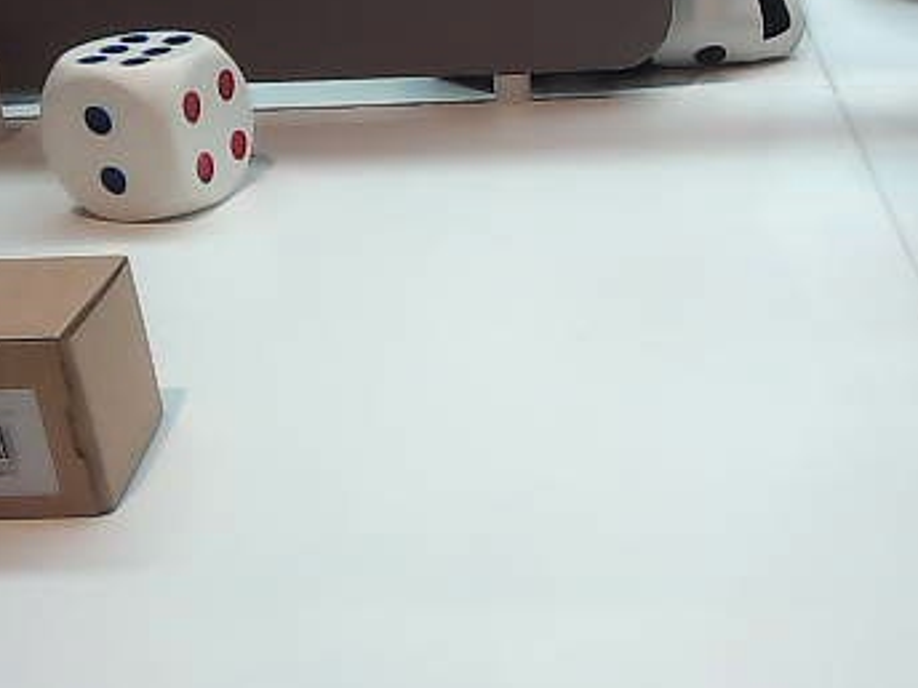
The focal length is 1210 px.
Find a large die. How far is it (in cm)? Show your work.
Location: (145, 110)
Opposite edges: (41, 126), (252, 126)
Apparent span = 252 - 41 = 211 px
Actual span ≈ 10.9 cm
Depth = focal length * actual span / apparent span = 1210 * 10.9 / 211 = 62.5 cm
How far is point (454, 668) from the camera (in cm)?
33.3
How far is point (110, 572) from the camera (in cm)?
38.0
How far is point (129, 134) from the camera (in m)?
0.61
